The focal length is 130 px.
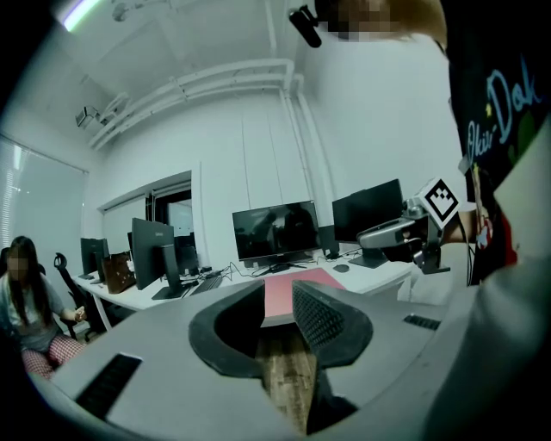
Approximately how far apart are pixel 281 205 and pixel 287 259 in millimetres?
429

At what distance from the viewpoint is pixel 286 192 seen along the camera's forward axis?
1184 mm

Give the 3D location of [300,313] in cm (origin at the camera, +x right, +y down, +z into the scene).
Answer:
(1.9, 7.8, 9.4)

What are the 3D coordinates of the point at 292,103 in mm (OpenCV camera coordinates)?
(167, -1363, 1240)

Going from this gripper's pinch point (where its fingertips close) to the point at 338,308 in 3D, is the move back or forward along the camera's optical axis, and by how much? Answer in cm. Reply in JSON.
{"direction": "back", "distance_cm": 5.0}

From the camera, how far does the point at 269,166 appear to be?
120.0cm

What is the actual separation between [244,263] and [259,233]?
1.187 ft

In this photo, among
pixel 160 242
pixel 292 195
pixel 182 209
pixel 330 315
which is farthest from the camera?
pixel 182 209

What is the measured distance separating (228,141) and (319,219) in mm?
1218

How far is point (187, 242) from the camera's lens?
1375 millimetres

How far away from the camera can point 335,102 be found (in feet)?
3.231

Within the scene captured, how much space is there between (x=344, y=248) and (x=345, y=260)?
0.737 ft

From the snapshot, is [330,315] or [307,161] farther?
[307,161]

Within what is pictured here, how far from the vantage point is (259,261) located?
100.1cm

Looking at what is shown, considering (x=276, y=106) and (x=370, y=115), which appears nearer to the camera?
(x=370, y=115)

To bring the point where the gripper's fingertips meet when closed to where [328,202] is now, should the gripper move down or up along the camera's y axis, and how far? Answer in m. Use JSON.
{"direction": "up", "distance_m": 0.198}

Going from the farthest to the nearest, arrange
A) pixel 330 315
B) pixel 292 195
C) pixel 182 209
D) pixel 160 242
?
1. pixel 182 209
2. pixel 292 195
3. pixel 160 242
4. pixel 330 315

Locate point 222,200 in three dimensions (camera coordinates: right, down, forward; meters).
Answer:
(-0.519, -0.176, 1.158)

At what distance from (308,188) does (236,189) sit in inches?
26.14

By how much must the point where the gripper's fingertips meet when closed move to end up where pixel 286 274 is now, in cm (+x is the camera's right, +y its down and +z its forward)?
(4.5, 30.3, 69.0)

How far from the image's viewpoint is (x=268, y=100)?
1272 mm

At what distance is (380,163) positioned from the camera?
28.07 inches

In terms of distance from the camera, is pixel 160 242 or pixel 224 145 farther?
pixel 224 145

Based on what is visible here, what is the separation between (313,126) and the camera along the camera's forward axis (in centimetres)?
117.7

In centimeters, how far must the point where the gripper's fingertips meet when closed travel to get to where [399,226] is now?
20.0

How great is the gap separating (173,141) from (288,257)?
1.850 m

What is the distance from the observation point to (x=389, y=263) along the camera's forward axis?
57.4 cm
